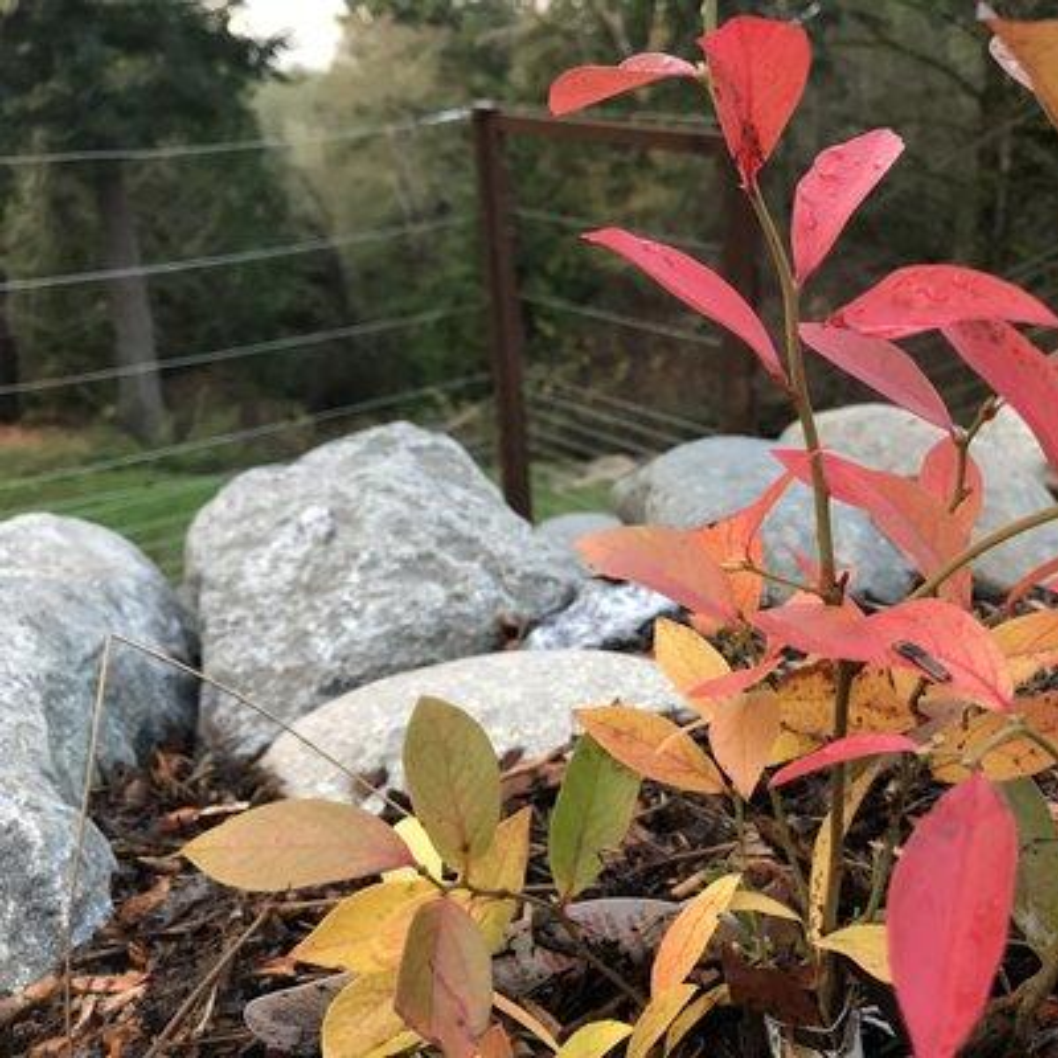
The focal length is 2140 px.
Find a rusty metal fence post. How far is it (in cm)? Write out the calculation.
Location: (501, 310)
Endpoints: (485, 104), (527, 517)
Span in pixels = √((527 − 485)² + (517 − 104)²) = 415 px
Real span ≈ 95.6 cm
Depth = focal length × real span / span in pixels = 2140 × 95.6 / 415 = 493.0 cm
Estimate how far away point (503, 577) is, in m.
3.152
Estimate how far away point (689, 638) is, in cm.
224.6
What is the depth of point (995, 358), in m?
1.969
